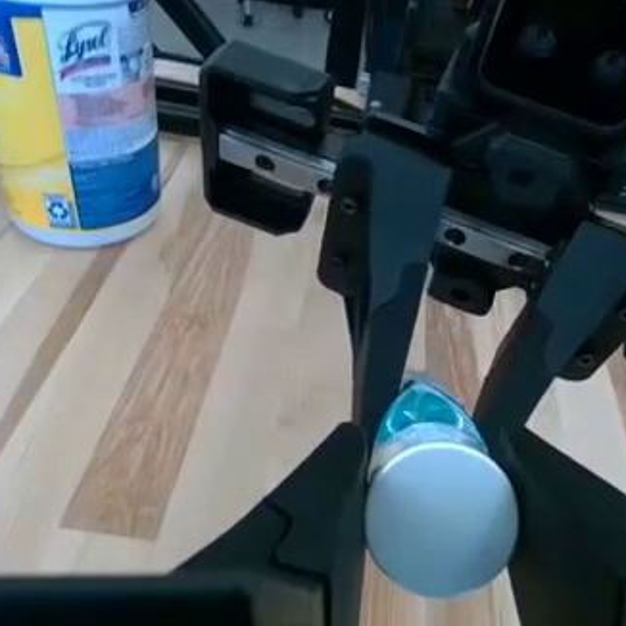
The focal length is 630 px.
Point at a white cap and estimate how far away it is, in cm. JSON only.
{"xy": [442, 502], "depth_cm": 9.0}
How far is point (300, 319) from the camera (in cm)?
42.7
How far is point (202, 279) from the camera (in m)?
0.44
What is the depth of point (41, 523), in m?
0.29
